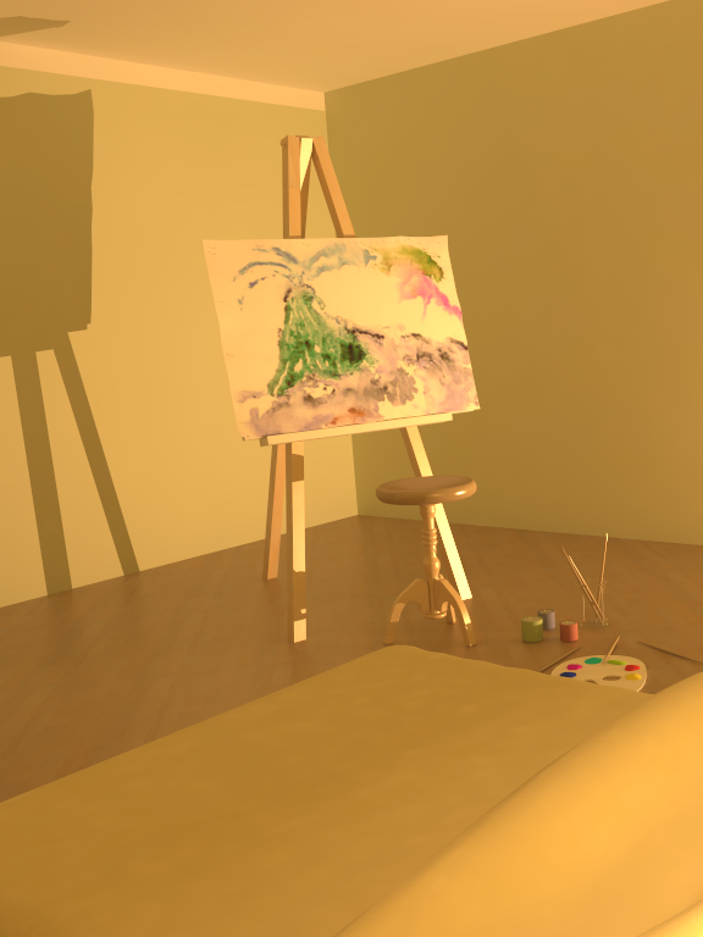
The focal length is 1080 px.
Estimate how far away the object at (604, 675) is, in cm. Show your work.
Opposite edges: (554, 667), (646, 680)
Real size: about 28.3 cm
Size in the image = sqrt((646 - 554)^2 + (680 - 667)^2) = 93 px
Distance from the camera = focal length * real size / size in the image = 1080 * 28.3 / 93 = 328.6 cm
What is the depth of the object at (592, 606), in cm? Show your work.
Opposite edges: (585, 581), (588, 626)
Real size: about 15.7 cm
Size in the image = sqrt((588 - 585)^2 + (626 - 581)^2) = 45 px
Distance from the camera = focal length * real size / size in the image = 1080 * 15.7 / 45 = 376.8 cm
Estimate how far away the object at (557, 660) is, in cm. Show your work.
Opposite edges: (541, 672), (579, 647)
Real size: about 14.5 cm
Size in the image = sqrt((579 - 541)^2 + (672 - 647)^2) = 45 px
Distance from the camera = focal length * real size / size in the image = 1080 * 14.5 / 45 = 348.0 cm
